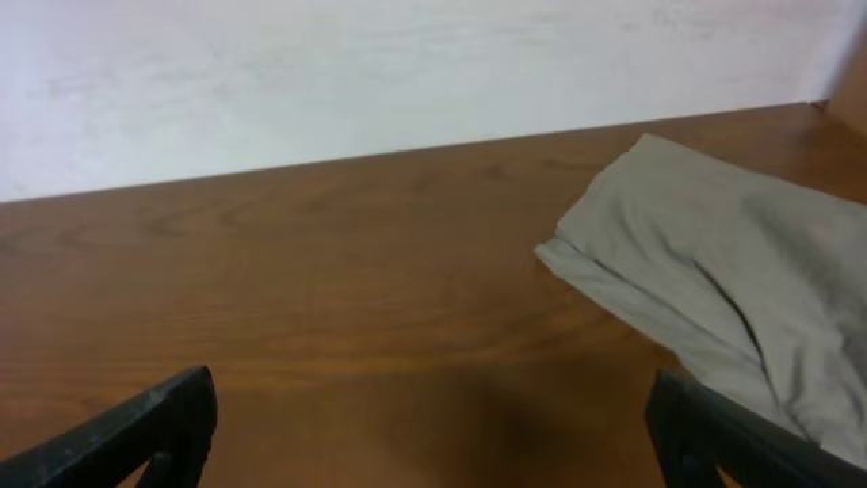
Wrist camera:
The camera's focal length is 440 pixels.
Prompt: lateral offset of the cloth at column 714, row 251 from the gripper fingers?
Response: Right by 251 millimetres.

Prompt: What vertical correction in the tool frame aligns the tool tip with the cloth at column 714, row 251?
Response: Down by 97 millimetres.

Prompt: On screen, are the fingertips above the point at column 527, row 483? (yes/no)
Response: Yes.

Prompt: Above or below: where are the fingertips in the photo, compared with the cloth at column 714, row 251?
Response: Below.

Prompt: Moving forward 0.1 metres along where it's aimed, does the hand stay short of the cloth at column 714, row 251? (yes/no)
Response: Yes.

